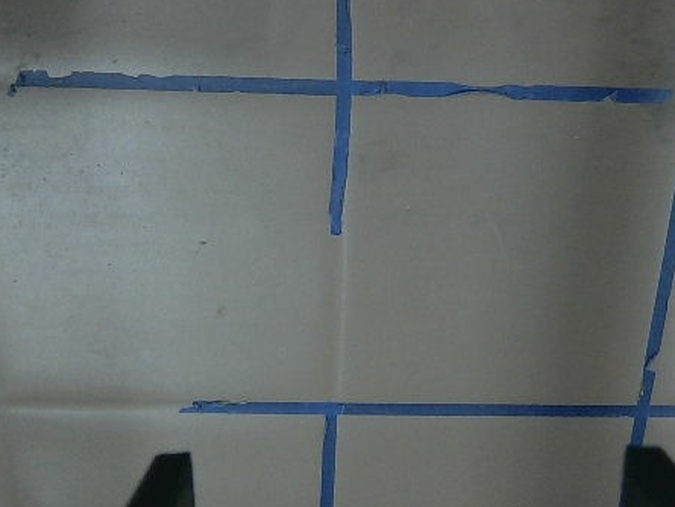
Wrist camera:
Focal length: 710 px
### What's the spatial distance between the point at (366,44) and the point at (191,176) (centimeters)? Number only.
14.6

### Please tell me the depth of the point at (191,176) as seen from the camera. Give it in centimeters. Number only.
47.5

### Measure the straight-line distance from the point at (211,90) to the point at (446,390). Give it in centimeters. Number only.
27.7

### I'd like the distance from the camera to the point at (446,390). Give it in centimeters. Number only.
53.5

### How far is the point at (211,90) from where the picture was taken (centimeters)? Number only.
45.5

### depth of the point at (366,44)
Give it in centimeters. Number only.
44.7

### How far from the point at (260,44) is the point at (499,70) (centimeters)? Number only.
15.7

